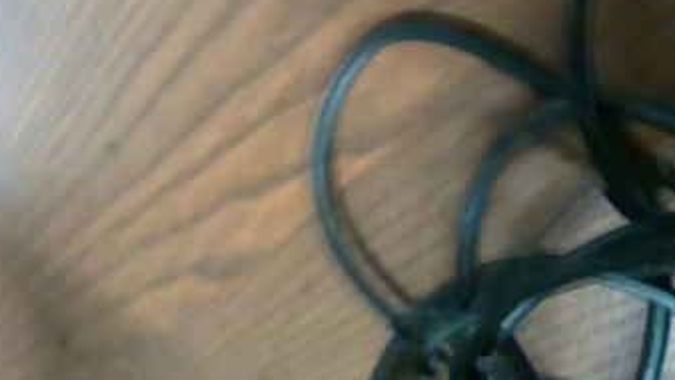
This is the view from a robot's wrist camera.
For this image, determine the depth of the spot at column 260, row 133. Use a full sentence.
Seen from the camera, the spot at column 260, row 133 lies at a depth of 19.0 cm.

Along the viewing direction, how far away is the spot at column 544, row 357? Use a full sentence.
The depth at the spot at column 544, row 357 is 14.6 cm.

Find which of the spot at column 338, row 335 and the spot at column 486, row 41 lies farther from the camera. Use a full sentence.
Ranking the spot at column 338, row 335 and the spot at column 486, row 41 by depth, the farther comes out as the spot at column 338, row 335.

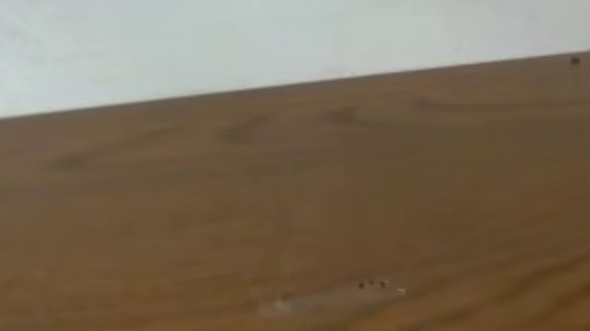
For this image, determine the depth of the spot at column 33, row 57. Use a full sentence.
Seen from the camera, the spot at column 33, row 57 lies at a depth of 56.9 cm.

Along the viewing direction, how far away is the spot at column 41, row 115? Use a full sentence.
The depth at the spot at column 41, row 115 is 59.7 cm.

Find which of the spot at column 47, row 329 and the spot at column 249, row 195 lies farther from the camera. Use a full sentence.
Ranking the spot at column 47, row 329 and the spot at column 249, row 195 by depth, the farther comes out as the spot at column 249, row 195.

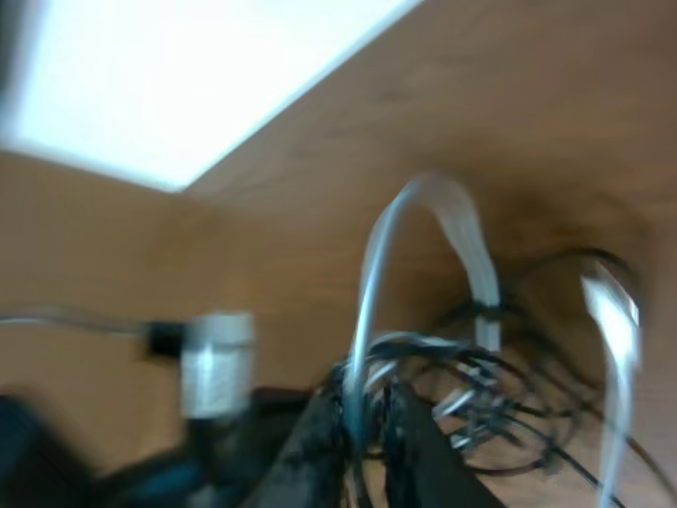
For this image, determine the depth of the spot at column 426, row 198. Use a full sentence.
Seen from the camera, the spot at column 426, row 198 lies at a depth of 46.5 cm.

Along the viewing direction, how far away is the spot at column 295, row 127? Use a full sentence.
The depth at the spot at column 295, row 127 is 71.6 cm.

Find which of the spot at column 521, row 453 and the spot at column 83, row 326 lies farther from the camera. Use a full sentence.
Ranking the spot at column 521, row 453 and the spot at column 83, row 326 by depth, the farther comes out as the spot at column 83, row 326.

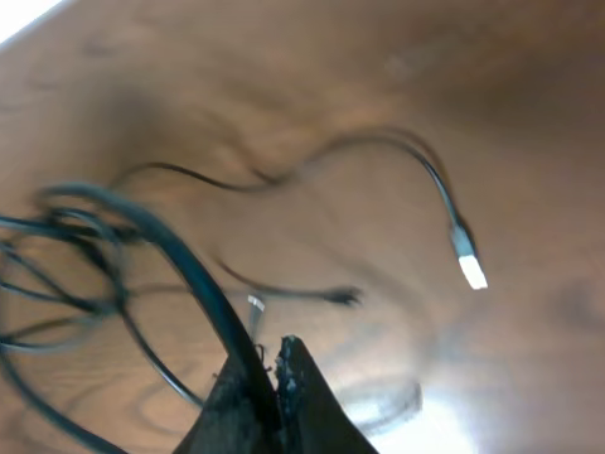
For this image, determine the depth of the spot at column 329, row 40. Use a full sentence.
Seen from the camera, the spot at column 329, row 40 lies at a depth of 41.3 cm.

Along the viewing direction, how far away is the spot at column 530, row 381? Use a full sentence.
The depth at the spot at column 530, row 381 is 32.9 cm.

Find which of the spot at column 488, row 47 and the spot at column 153, row 361 lies farther from the camera. Use a full sentence.
Ranking the spot at column 488, row 47 and the spot at column 153, row 361 by depth, the farther comes out as the spot at column 153, row 361.

